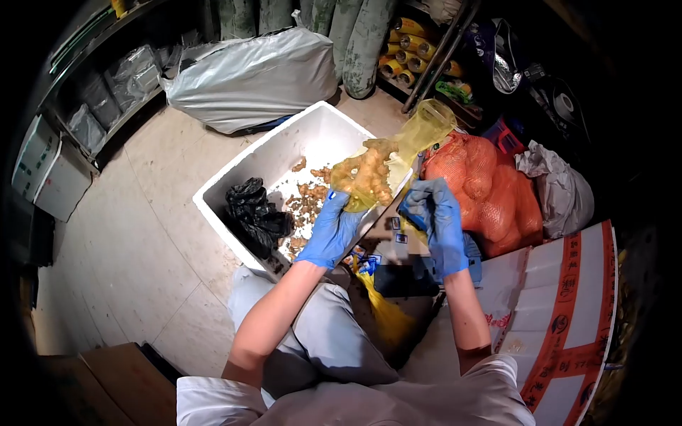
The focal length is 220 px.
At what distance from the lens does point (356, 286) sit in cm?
84.2

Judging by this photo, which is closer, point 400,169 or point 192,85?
point 400,169

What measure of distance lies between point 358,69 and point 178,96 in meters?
0.889

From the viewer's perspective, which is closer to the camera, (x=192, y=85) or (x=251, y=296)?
(x=251, y=296)

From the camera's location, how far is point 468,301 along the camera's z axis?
274 mm

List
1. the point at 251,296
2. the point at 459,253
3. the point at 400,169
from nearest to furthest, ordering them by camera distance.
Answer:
1. the point at 459,253
2. the point at 400,169
3. the point at 251,296

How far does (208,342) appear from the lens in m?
0.638

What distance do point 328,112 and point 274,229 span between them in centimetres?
49.5

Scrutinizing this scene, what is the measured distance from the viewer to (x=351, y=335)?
37.7 centimetres

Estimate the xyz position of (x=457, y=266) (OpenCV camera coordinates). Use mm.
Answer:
(162, 67, 262)

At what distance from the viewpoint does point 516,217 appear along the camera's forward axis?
61.4 cm

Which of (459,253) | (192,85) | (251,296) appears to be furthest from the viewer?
(192,85)

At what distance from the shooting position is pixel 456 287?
0.280 metres

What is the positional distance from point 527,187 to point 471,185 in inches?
11.35

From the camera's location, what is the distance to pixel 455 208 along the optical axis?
27.3cm

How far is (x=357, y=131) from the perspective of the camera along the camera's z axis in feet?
2.455

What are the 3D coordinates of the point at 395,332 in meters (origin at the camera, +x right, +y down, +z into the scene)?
(0.226, 0.459, 0.770)

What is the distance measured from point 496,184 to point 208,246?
44.56 inches

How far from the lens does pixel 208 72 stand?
55.9 cm

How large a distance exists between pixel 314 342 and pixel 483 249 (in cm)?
80.3

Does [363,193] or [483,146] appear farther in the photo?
[483,146]

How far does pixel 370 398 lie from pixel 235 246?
0.471m

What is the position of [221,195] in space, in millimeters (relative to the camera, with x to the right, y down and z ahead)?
(-375, -73, 622)
